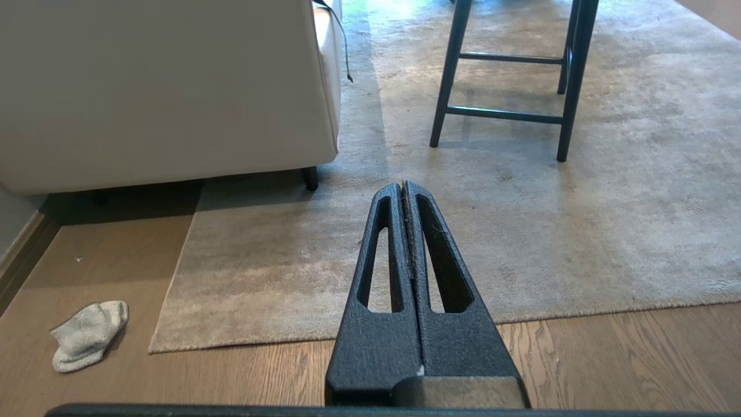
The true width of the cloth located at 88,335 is 11 cm.
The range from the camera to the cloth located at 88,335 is 78 cm.
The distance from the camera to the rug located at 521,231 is 92 cm.
